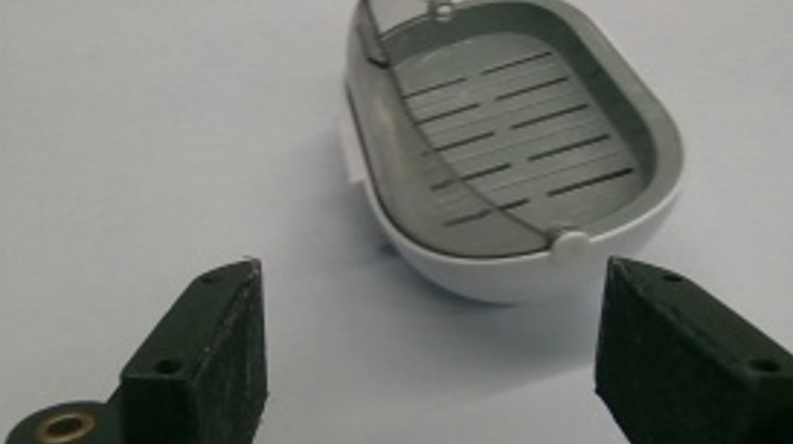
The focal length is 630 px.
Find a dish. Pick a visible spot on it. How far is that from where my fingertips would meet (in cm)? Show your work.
Where the fingertips would meet: at (420, 312), depth ≈ 11.4 cm
Dish: at (512, 152), depth ≈ 19.7 cm
Ahead = object depth - fingertip depth = 19.7 - 11.4 = 8.3 cm
Right of the fingertips ≈ 3.6 cm
Down from the fingertips ≈ -4.4 cm
Distance = √(ahead² + right² + down²) = √(8.3² + 3.6² + (-4.4)²) = 10.1 cm
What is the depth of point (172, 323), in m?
0.08
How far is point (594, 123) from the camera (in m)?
0.19
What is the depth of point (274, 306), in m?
0.20
